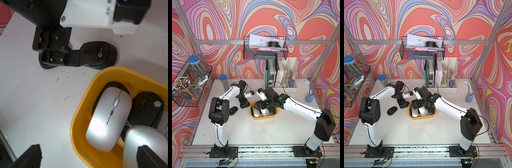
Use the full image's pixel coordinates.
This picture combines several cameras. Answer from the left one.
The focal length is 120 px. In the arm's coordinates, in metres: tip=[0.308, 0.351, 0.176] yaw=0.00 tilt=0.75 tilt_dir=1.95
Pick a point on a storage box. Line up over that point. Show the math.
Storage box: at (74, 135)
Where the gripper would land: (112, 133)
Gap right in the image ≈ -0.069 m
Gap up in the image ≈ -0.006 m
Image right, in the arm's axes = (cos(yaw), sin(yaw)) = (cos(0.00), sin(0.00)) = (1.000, 0.000)
Image up, in the arm's axes = (-sin(yaw), cos(yaw)) = (0.000, 1.000)
Move = gap right × image right + gap up × image up = -0.069 × (1.000, 0.000) + (-0.006) × (0.000, 1.000) = (-0.069, -0.006) m
New position = tip + move = (0.308, 0.351) + (-0.069, -0.006) = (0.239, 0.345) m
Length of the move = √((-0.069)² + (-0.006)²) = 0.069 m
Lined up before the move (within 0.02 m)? 0.069 ≥ 0.02, so no
